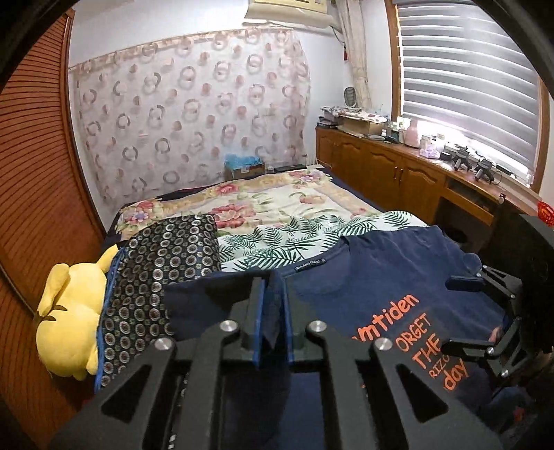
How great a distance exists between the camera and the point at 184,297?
0.21m

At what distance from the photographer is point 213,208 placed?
1145 millimetres

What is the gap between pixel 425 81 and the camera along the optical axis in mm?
1153

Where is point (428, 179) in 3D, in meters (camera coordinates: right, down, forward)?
(1.031, -0.338, 1.133)

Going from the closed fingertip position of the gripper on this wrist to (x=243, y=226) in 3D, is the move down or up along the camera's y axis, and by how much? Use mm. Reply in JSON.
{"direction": "up", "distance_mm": 51}

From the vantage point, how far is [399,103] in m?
1.48

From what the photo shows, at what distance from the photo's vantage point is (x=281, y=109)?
1860 millimetres

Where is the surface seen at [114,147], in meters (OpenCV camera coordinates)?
(-1.437, -0.737, 1.396)

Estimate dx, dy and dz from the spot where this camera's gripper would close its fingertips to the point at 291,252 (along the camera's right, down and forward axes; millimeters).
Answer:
(31, 8, 276)

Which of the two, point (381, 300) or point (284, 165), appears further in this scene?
point (284, 165)

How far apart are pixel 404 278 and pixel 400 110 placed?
1958 millimetres

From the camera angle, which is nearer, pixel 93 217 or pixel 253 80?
pixel 93 217

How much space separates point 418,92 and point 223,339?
85.57 inches

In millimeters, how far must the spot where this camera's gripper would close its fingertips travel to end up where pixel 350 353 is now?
75

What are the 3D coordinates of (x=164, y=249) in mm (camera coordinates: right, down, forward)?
(-164, 28, 283)

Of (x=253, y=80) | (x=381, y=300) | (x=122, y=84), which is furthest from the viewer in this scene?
(x=253, y=80)

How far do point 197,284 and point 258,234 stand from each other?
2.143 ft

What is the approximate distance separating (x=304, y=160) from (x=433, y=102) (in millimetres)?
1478

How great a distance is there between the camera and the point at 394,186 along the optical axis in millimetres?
1444

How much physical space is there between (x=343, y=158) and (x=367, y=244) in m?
1.75

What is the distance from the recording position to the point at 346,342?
6.6 cm

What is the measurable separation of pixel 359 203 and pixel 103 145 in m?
2.12

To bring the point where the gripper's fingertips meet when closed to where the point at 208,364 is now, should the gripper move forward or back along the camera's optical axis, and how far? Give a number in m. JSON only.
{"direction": "back", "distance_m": 0.077}

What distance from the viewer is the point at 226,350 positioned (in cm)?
6.5

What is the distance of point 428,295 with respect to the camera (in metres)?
0.29

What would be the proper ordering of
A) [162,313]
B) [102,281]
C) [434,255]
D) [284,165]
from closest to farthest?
[162,313] → [434,255] → [102,281] → [284,165]
